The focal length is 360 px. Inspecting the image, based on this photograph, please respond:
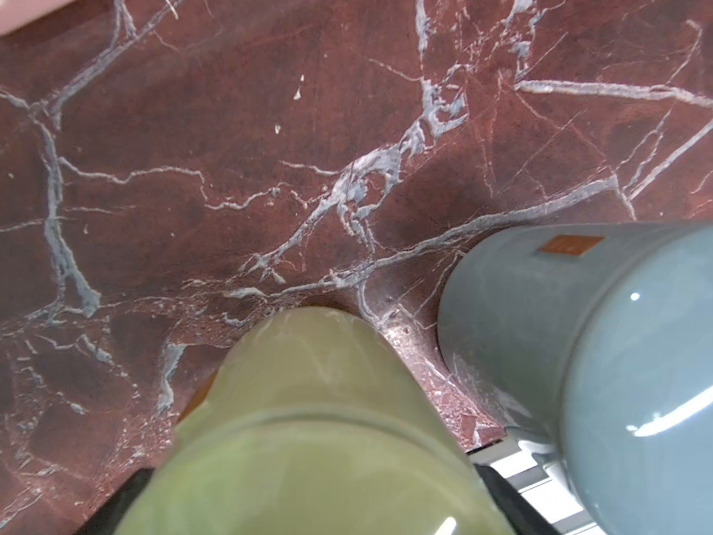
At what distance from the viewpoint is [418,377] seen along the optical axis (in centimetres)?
17.3

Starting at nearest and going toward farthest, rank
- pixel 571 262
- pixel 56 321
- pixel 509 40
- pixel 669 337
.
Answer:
1. pixel 669 337
2. pixel 571 262
3. pixel 56 321
4. pixel 509 40

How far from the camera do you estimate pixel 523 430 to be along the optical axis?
11.4 centimetres

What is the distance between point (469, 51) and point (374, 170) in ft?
0.199

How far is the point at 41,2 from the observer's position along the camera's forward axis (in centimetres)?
12.2

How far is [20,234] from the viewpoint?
139 mm

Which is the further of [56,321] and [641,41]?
[641,41]

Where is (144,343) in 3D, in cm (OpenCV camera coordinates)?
(-9.5, 3.2, 15.1)

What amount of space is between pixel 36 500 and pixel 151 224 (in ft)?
0.439

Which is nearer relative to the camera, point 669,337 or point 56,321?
point 669,337

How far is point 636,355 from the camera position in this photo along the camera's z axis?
0.280ft

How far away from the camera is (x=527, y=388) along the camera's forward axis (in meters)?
0.106

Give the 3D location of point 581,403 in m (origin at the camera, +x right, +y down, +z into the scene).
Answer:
(0.050, 0.029, 0.088)

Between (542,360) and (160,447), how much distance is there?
16.0 centimetres

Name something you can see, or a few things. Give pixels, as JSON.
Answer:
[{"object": "sixth canister", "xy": [300, 402]}]

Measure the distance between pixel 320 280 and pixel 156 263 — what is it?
7.2 cm

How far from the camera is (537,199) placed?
0.173 metres

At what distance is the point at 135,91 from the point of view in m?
0.141
